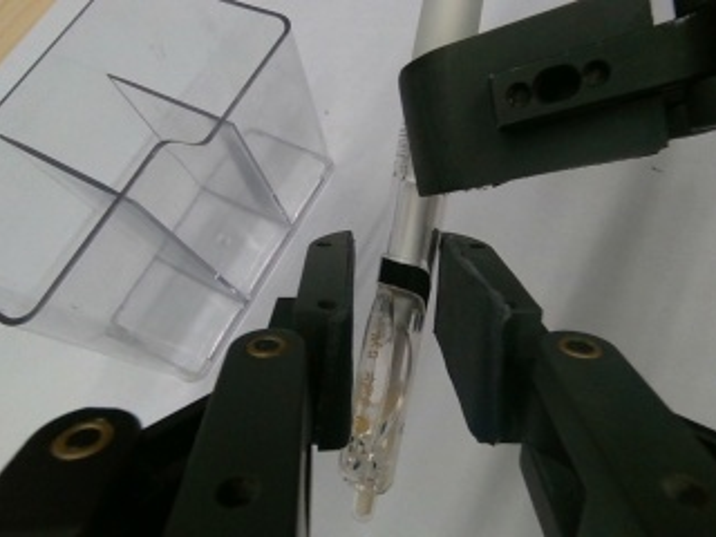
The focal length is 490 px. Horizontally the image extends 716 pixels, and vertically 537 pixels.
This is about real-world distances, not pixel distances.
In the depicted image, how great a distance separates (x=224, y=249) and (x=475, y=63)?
13.5 centimetres

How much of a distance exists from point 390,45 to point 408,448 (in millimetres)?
211

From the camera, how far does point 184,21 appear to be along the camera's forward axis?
0.189 m

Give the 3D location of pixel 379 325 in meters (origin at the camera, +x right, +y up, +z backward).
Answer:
(0.004, -0.012, -0.102)

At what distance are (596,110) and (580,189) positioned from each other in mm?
170

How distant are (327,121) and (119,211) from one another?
14.9 cm

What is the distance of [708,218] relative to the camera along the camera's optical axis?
21.2 cm

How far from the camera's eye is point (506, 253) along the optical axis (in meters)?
0.218

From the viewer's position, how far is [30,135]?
161mm

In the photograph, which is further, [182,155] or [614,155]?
[182,155]

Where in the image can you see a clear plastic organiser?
[128, 189]

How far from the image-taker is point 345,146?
9.86 inches

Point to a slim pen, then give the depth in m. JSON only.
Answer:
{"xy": [397, 325], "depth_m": 0.095}

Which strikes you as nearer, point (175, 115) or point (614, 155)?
point (614, 155)

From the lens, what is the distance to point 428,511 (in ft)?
0.607

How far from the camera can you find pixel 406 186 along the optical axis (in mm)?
99

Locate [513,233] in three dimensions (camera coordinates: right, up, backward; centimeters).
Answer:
(7.1, 1.6, -22.1)

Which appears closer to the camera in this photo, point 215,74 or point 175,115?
point 175,115

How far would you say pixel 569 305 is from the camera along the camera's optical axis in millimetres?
206
